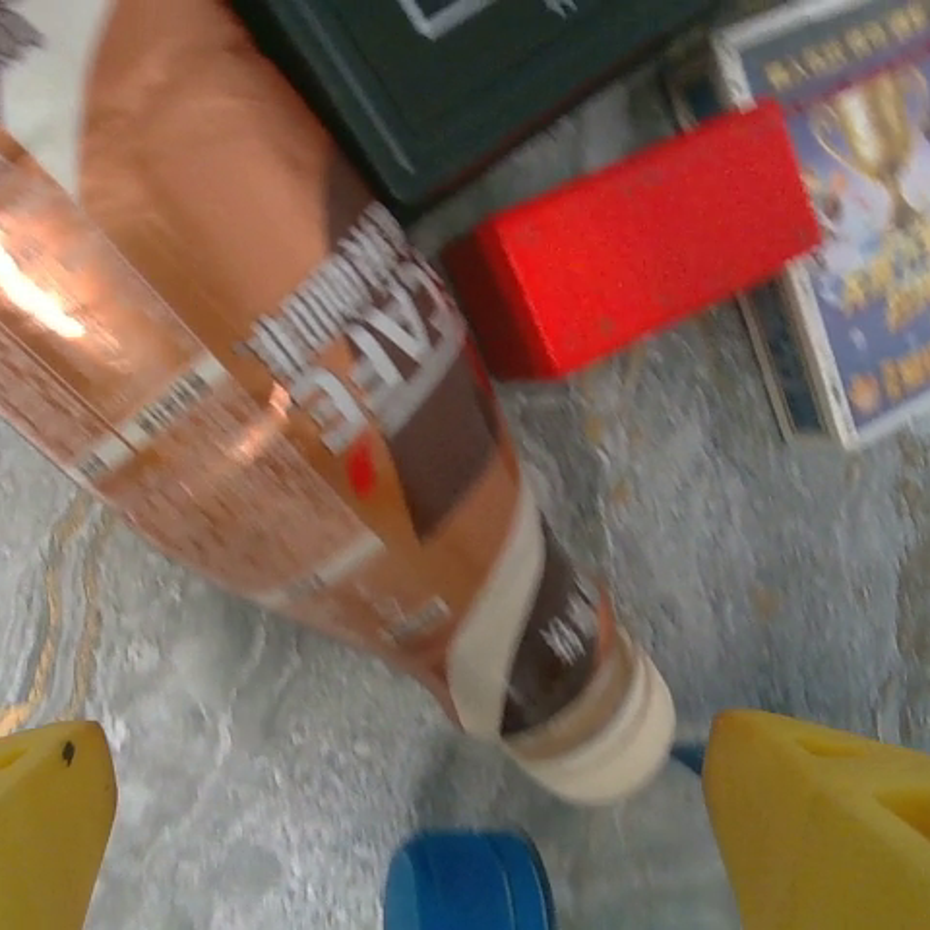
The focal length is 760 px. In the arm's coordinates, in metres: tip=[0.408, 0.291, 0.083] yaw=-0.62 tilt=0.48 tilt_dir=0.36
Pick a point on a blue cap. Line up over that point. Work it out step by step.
Blue cap: pixel (458, 880)
Spot straight below the gripper: (324, 629)
Gap right in the image ≈ 0.017 m
Gap up in the image ≈ -0.038 m
Image right, in the arm's axes = (cos(yaw), sin(yaw)) = (cos(-0.62), sin(-0.62)) = (0.814, -0.581)
Image up, in the arm's axes = (-sin(yaw), cos(yaw)) = (0.581, 0.814)
Move = gap right × image right + gap up × image up = 0.017 × (0.814, -0.581) + (-0.038) × (0.581, 0.814) = (-0.008, -0.041) m
Goal = tip + move = (0.408, 0.291) + (-0.008, -0.041) = (0.400, 0.250) m
Distance to move = √((-0.008)² + (-0.041)²) = 0.042 m
Lined up already (within 0.02 m)? 0.042 ≥ 0.02, so no
